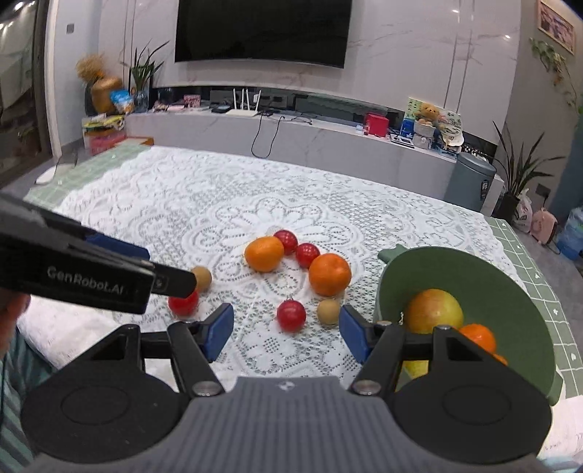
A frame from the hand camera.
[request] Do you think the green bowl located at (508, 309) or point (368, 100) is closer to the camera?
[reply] the green bowl located at (508, 309)
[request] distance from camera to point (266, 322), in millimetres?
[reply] roughly 265 mm
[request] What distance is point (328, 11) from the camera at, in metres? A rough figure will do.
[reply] roughly 1.19 m
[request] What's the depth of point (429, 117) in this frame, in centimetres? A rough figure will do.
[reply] roughly 143 cm
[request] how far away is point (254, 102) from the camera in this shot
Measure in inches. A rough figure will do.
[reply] roughly 66 in
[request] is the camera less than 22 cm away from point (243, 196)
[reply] no
